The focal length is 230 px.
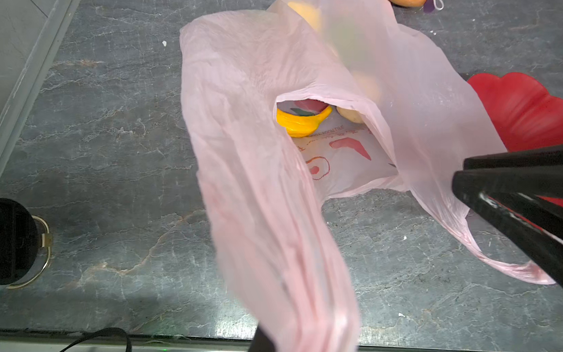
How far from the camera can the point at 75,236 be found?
298 millimetres

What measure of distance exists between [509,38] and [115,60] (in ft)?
2.447

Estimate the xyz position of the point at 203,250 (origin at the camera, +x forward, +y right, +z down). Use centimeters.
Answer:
(30.6, -10.0, 8.8)

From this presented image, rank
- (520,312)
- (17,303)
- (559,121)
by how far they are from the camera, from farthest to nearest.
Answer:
(559,121), (520,312), (17,303)

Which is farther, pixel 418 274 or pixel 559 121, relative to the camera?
pixel 559 121

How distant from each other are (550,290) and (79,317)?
2.050ft

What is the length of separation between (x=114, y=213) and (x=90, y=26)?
0.956 ft

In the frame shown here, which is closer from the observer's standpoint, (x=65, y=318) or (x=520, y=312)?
(x=65, y=318)

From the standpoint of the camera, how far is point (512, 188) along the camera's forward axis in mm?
112

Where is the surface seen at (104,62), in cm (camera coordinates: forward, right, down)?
(35.0, -27.3, -16.4)

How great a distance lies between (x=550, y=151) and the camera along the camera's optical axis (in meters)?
0.111

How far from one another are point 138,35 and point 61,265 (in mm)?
323

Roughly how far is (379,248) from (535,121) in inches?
13.74

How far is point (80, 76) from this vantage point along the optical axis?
0.342 metres

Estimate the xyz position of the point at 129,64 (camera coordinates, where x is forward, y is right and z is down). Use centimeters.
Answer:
(35.3, -23.6, -16.4)

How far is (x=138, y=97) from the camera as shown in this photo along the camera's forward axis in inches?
13.48

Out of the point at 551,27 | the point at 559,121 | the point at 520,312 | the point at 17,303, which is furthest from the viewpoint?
the point at 551,27

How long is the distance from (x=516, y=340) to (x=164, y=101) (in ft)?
1.917

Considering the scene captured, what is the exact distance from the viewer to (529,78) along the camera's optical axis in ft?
1.170

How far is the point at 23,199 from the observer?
0.301 m

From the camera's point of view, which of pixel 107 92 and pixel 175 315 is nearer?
pixel 175 315

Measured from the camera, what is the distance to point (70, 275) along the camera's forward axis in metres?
0.288

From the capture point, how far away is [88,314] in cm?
28.2
